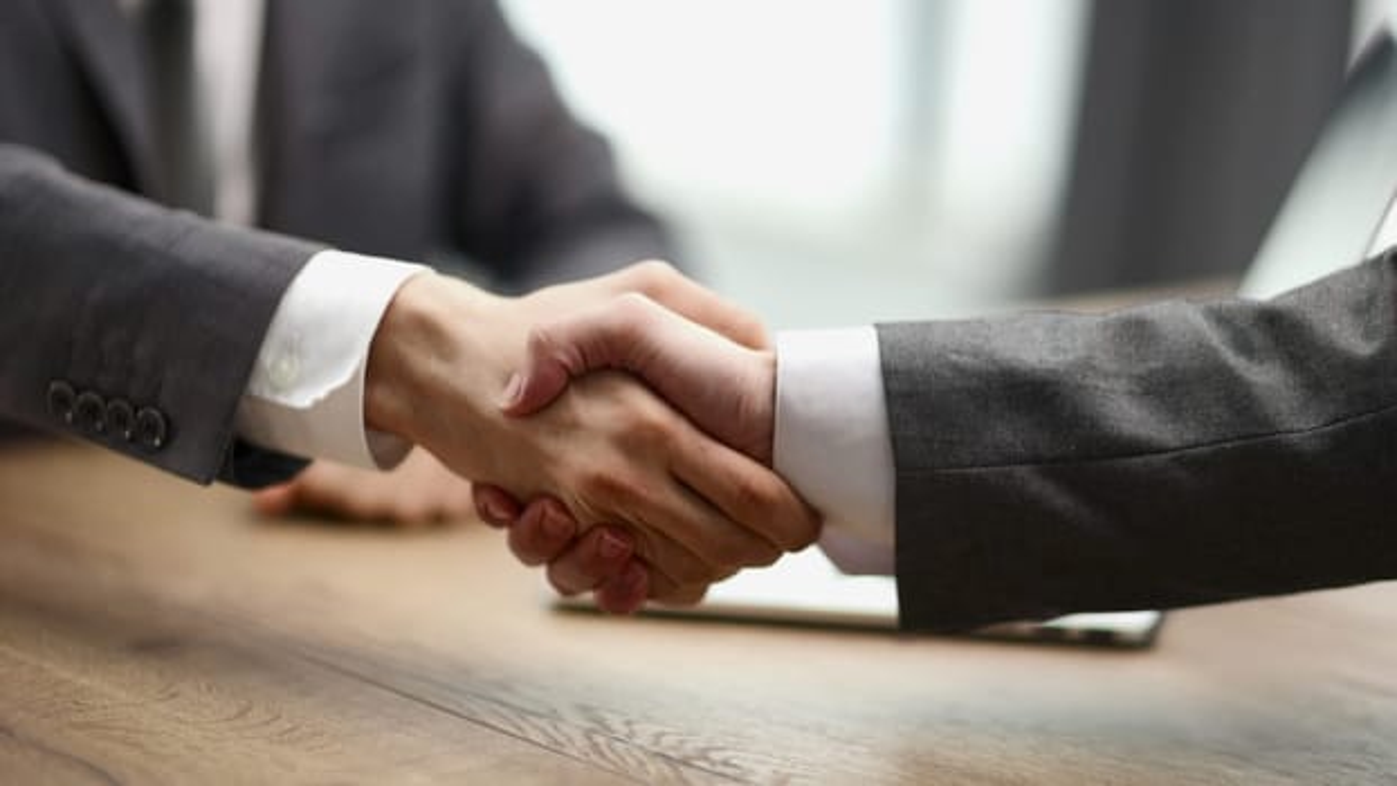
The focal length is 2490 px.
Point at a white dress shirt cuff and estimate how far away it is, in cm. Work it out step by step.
Position in the image: (838, 441)
Edges: (816, 331), (865, 571)
Apparent size = √((865 − 816)² + (571 − 331)²) = 245 px
Physical size ≈ 8.8 cm
Depth = focal length × physical size ÷ apparent size = 2490 × 8.8 ÷ 245 = 89.4 cm
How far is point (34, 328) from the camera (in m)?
0.953
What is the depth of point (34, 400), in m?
0.961
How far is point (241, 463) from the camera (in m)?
0.961
